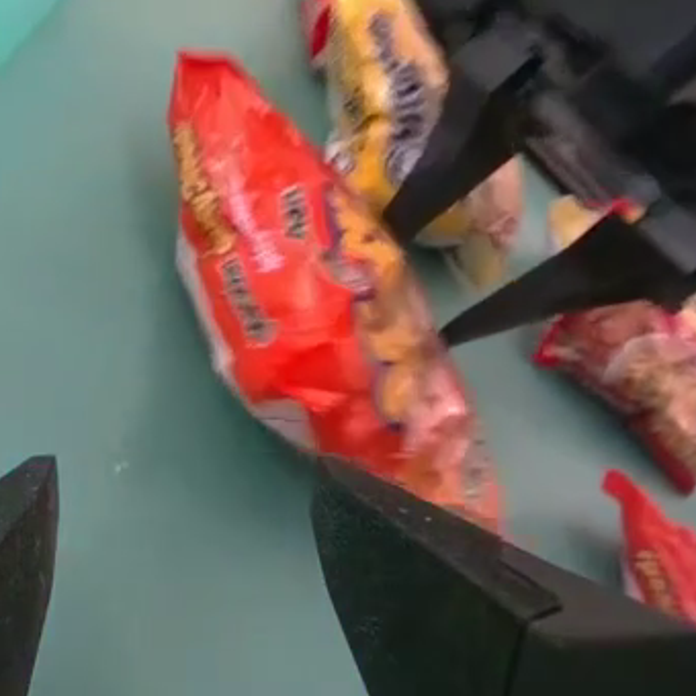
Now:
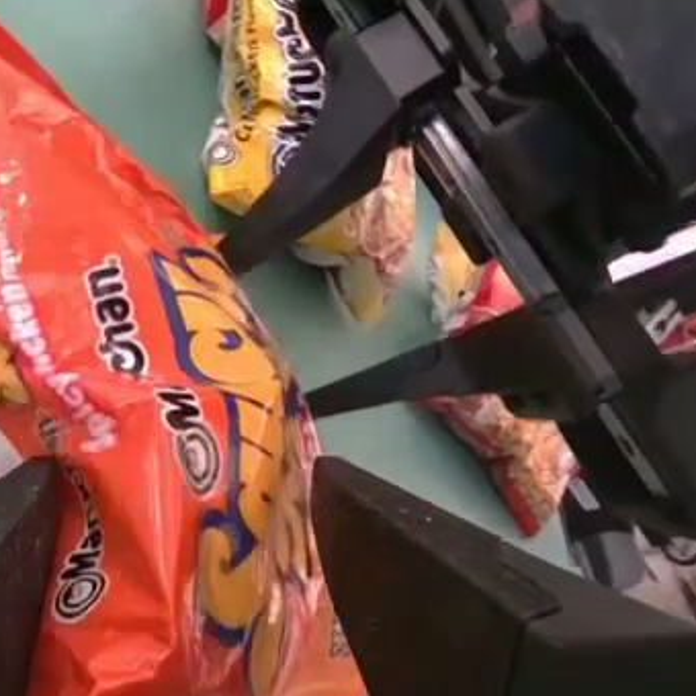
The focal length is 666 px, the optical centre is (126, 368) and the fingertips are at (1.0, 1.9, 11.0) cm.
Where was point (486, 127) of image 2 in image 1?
[571, 83]
